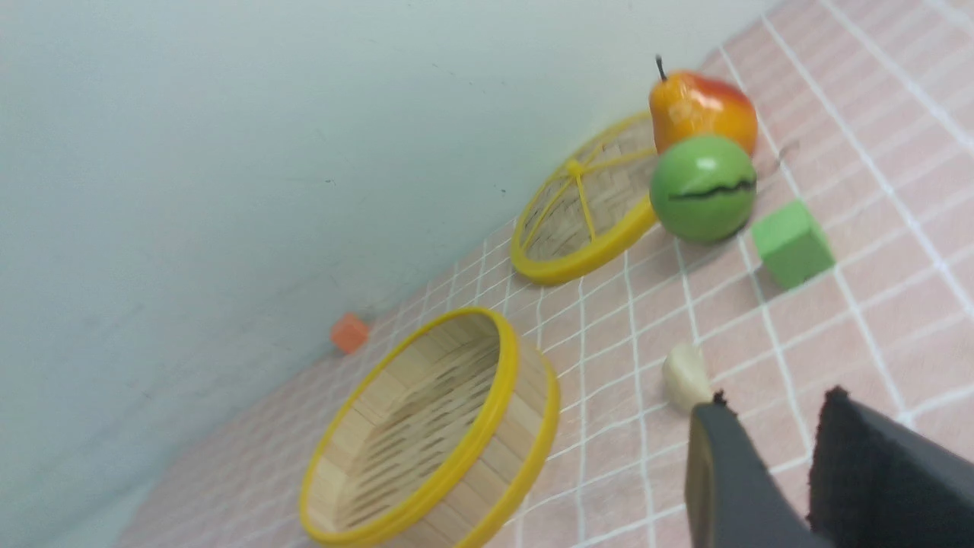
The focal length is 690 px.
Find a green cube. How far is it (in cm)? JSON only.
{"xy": [786, 233], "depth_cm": 42.6}
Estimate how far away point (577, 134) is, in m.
0.781
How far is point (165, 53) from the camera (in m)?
0.695
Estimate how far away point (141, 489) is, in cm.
106.8
